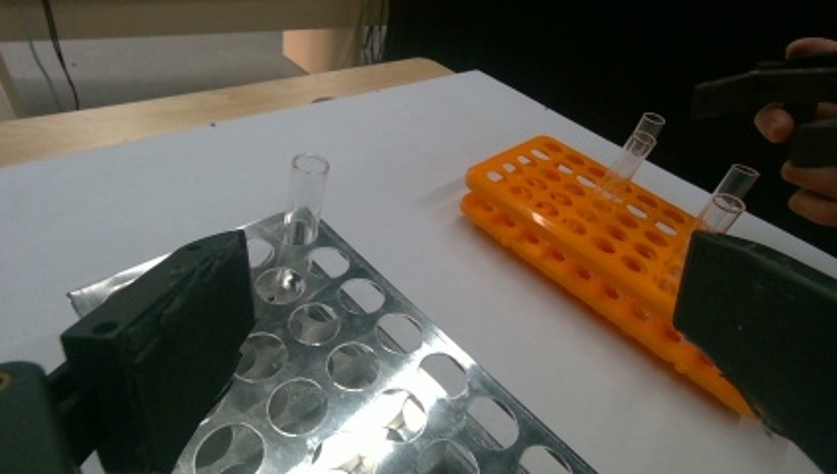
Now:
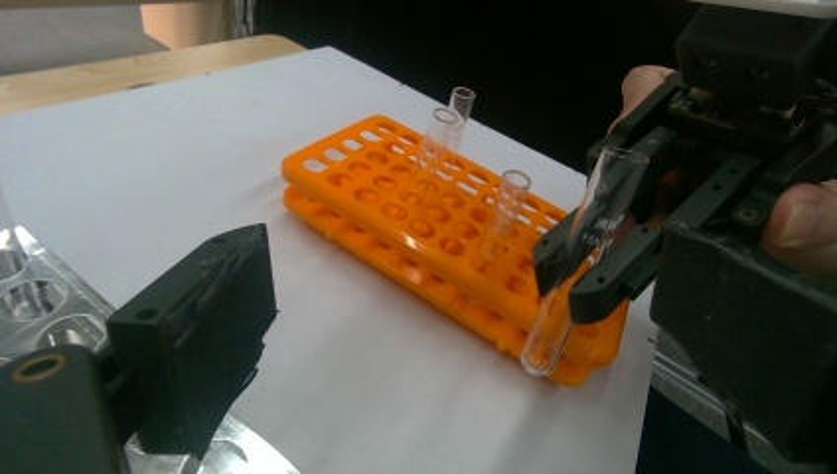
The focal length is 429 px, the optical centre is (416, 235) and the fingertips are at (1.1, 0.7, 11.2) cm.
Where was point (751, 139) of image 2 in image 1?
out of view
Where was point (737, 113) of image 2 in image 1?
out of view
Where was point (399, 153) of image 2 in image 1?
[568, 172]
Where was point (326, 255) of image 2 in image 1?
[498, 261]
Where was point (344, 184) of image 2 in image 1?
[524, 196]
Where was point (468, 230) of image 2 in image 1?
[646, 250]
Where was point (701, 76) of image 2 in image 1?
out of view
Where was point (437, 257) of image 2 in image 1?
[619, 272]
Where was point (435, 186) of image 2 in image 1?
[607, 207]
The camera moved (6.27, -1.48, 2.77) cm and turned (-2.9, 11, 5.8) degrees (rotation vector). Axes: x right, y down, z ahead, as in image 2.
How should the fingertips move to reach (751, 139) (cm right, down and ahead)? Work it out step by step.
Match in image 1: out of view, so can't triangulate
Depth by eye ≈ 16.2 cm
Right of the camera ≈ 12.8 cm
Down from the camera ≈ -3.7 cm
From the fingertips = (right, down, depth) − fingertips = (12.8, -3.7, 16.2) − (1.1, 0.7, 11.2) = (11.7, -4.4, 5.0) cm
Between the fingers? no
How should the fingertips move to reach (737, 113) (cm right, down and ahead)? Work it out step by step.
Match in image 1: out of view, so can't triangulate
Depth by eye ≈ 16.7 cm
Right of the camera ≈ 12.7 cm
Down from the camera ≈ -4.8 cm
From the fingertips = (right, down, depth) − fingertips = (12.7, -4.8, 16.7) − (1.1, 0.7, 11.2) = (11.6, -5.5, 5.5) cm
Between the fingers? no
